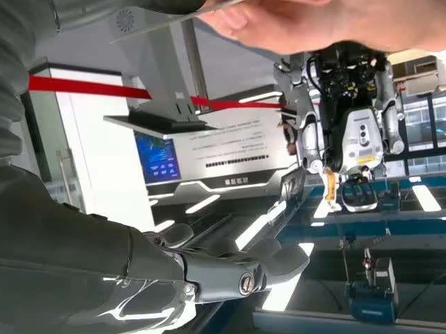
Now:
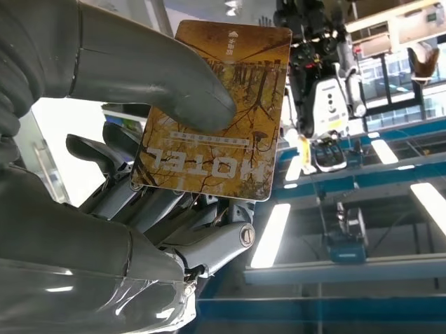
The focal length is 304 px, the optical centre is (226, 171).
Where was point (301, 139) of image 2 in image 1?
[326, 173]
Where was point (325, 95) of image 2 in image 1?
[358, 126]
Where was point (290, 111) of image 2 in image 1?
[316, 140]
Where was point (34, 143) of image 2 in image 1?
[59, 151]
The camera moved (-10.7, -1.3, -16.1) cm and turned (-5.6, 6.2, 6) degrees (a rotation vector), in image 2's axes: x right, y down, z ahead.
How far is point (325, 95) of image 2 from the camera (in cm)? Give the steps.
Match in image 1: (358, 126)
Lens distortion: small
Corrected for the turn = (358, 126) rotated by (5.6, -6.2, -6) degrees = (316, 86)
Shift in x = 316 - 325 = -9 px, too small to triangulate
Depth: about 195.8 cm
